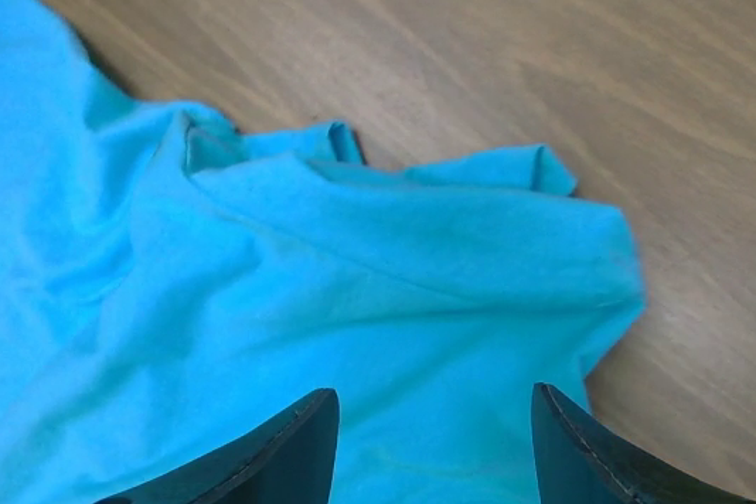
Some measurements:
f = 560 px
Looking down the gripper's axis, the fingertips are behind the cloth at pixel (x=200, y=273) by 82 mm.
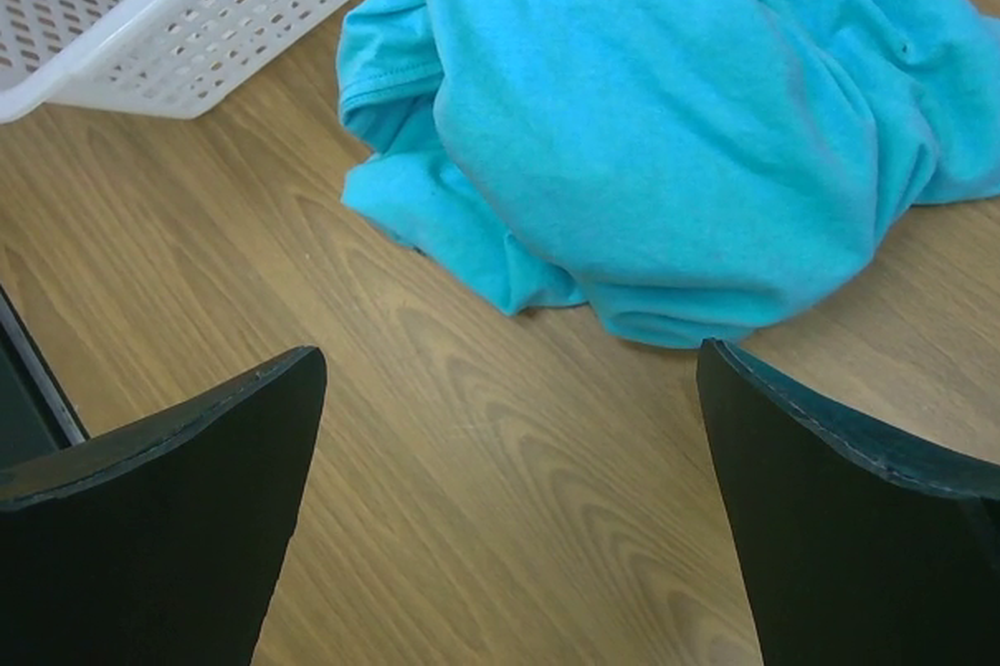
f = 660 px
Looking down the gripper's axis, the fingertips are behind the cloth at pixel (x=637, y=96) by 110 mm.
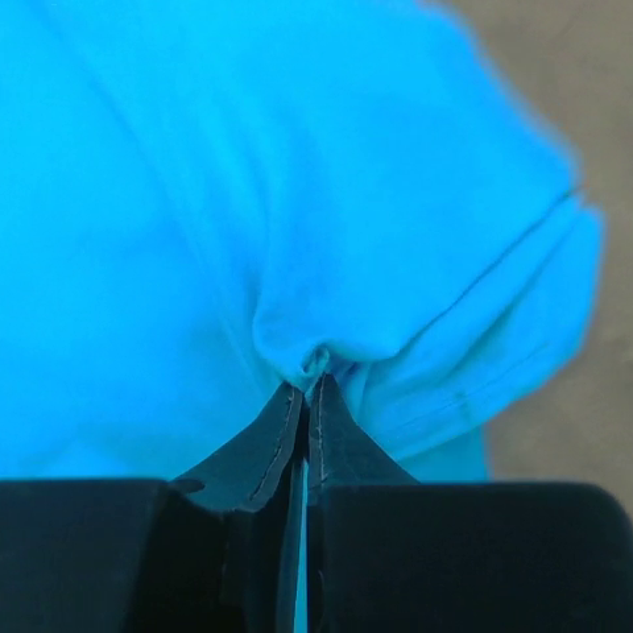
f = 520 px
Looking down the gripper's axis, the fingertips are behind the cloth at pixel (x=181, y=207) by 56 mm.
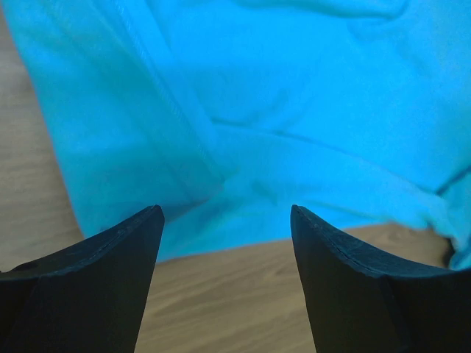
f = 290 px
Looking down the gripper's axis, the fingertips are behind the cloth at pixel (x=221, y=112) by 65 mm.
